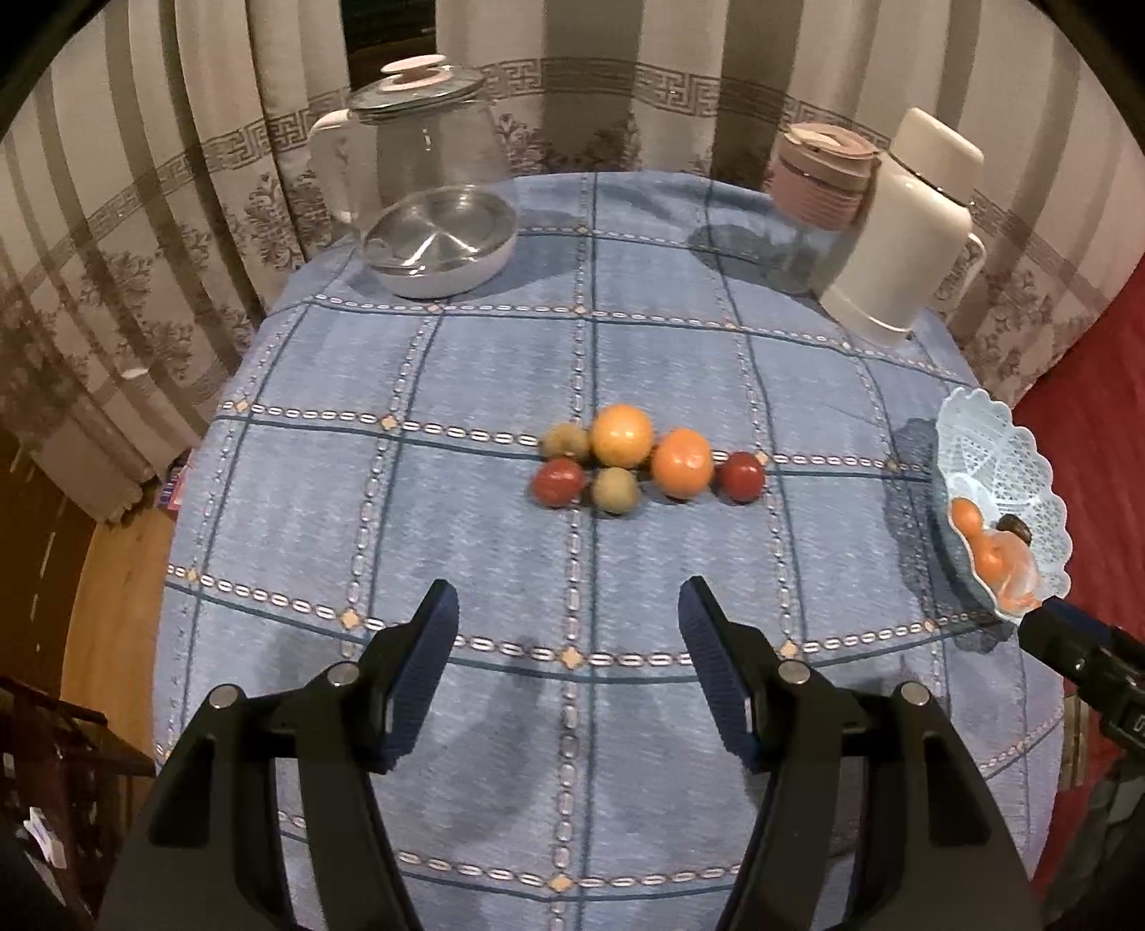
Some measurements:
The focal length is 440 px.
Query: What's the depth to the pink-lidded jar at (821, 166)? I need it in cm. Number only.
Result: 24.7
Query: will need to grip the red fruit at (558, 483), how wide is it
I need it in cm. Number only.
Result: 2.6
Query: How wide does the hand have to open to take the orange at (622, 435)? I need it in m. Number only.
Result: 0.037
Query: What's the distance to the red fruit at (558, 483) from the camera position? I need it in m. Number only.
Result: 0.248
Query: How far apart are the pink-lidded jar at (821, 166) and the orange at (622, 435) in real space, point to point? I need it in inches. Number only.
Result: 11.1
